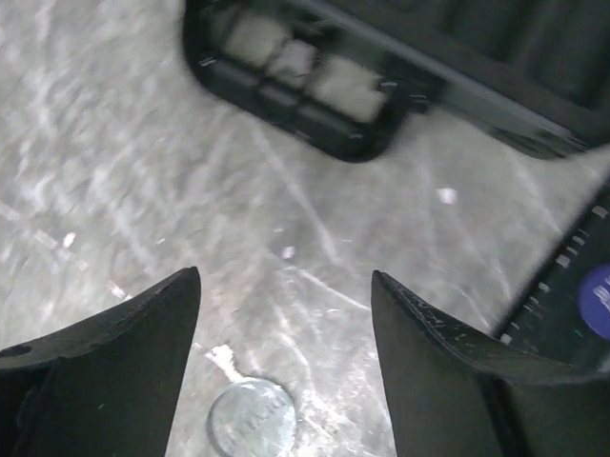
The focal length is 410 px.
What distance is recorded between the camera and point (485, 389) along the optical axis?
5.7cm

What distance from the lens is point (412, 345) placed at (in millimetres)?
94

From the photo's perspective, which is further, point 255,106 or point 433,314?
point 255,106

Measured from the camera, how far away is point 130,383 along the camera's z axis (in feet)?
0.291

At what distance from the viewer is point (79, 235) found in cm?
26.3

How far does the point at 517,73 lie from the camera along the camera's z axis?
8.10 inches

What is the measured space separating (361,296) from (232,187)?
10.8cm

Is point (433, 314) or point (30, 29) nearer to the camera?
point (433, 314)

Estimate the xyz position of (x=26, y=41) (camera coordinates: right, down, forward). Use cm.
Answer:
(-17.9, -12.0, 26.0)

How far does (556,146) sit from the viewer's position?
0.218 meters

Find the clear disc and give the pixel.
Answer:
[252,417]

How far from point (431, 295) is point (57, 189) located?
250mm

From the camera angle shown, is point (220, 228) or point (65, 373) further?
point (220, 228)

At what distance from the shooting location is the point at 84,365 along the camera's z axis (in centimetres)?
7.0

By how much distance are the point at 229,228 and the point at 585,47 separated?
0.755ft

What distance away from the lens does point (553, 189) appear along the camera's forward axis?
26.0 centimetres

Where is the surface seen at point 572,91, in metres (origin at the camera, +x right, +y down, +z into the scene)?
(0.147, -0.075, 0.226)
